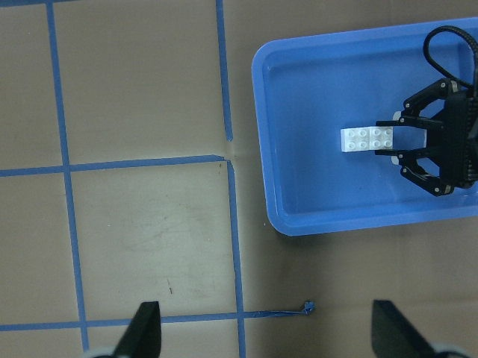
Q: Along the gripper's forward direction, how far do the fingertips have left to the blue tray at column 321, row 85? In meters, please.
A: 0.351 meters
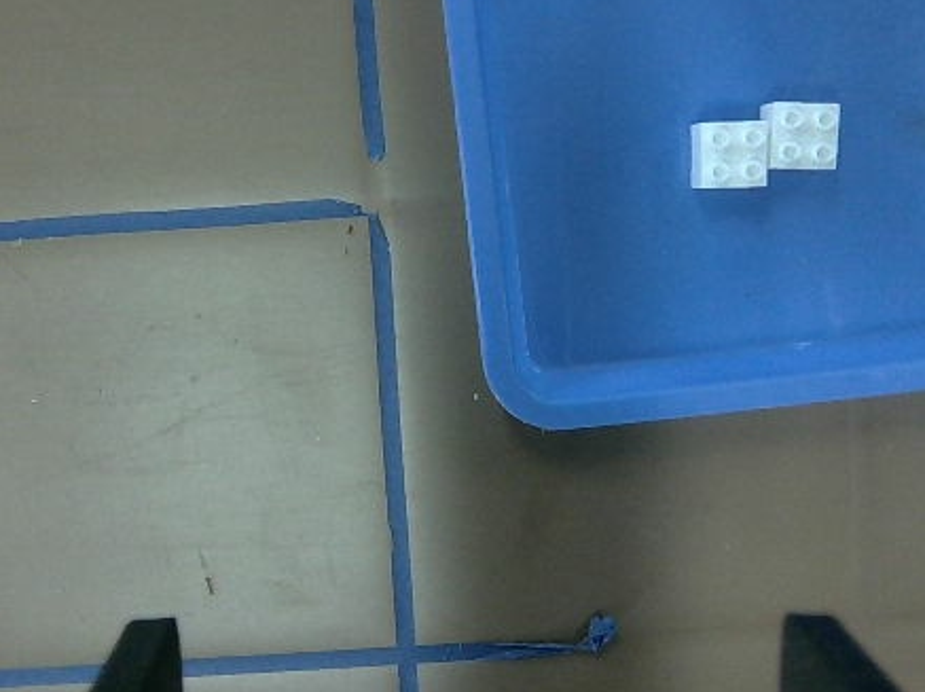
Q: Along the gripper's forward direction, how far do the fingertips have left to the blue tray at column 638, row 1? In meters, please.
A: 0.350 meters
